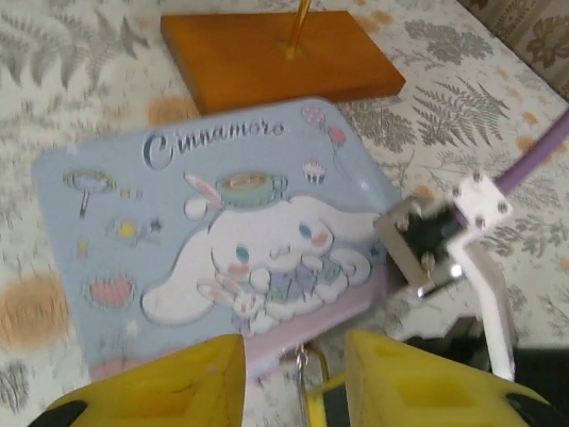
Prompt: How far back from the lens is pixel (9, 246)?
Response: about 237 millimetres

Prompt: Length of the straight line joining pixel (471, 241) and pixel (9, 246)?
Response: about 242 millimetres

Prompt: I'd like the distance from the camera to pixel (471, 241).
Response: about 156 millimetres

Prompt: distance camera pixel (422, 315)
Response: about 284 millimetres

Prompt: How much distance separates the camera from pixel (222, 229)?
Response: about 193 millimetres

